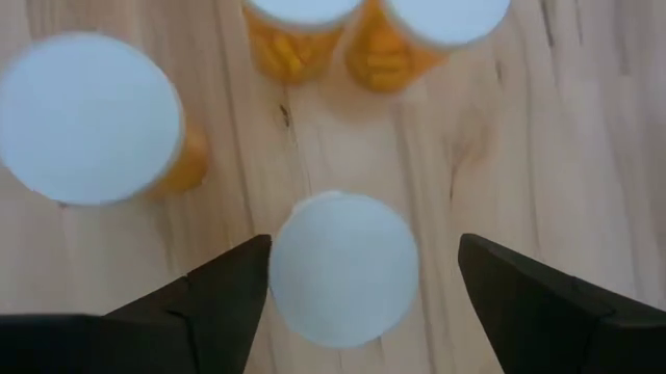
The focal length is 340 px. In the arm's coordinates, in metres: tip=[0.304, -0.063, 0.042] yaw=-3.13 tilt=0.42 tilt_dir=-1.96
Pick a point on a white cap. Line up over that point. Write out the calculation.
White cap: at (343, 269)
Where the gripper would land: (366, 245)
Offset right in the picture ≈ -0.010 m
Offset up in the picture ≈ -0.005 m
Picture right, in the arm's axes = (cos(yaw), sin(yaw)) = (cos(-3.13), sin(-3.13)) = (-1.000, -0.012)
Picture up, in the arm's axes = (-sin(yaw), cos(yaw)) = (0.012, -1.000)
Move = offset right × picture right + offset up × picture up = -0.010 × (-1.000, -0.012) + (-0.005) × (0.012, -1.000) = (0.010, 0.005) m
New position = tip + move = (0.304, -0.063) + (0.010, 0.005) = (0.314, -0.058) m
Length of the move = √(0.010² + 0.005²) = 0.011 m
Lined up before moving (within 0.02 m)? 0.011 < 0.02, so yes
